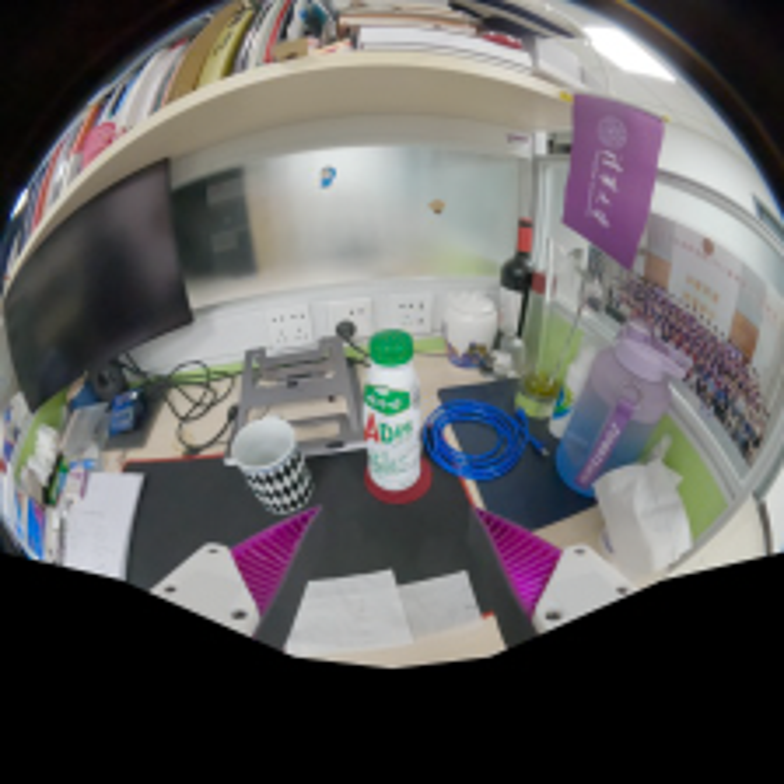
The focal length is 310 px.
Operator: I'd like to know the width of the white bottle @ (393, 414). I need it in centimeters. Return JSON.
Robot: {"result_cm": 5.0}
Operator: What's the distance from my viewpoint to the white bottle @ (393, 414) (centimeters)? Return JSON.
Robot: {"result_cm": 28.7}
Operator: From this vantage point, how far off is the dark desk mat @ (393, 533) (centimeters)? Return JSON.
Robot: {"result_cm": 32.0}
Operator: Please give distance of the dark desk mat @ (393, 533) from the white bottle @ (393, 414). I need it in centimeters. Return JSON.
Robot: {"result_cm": 14.3}
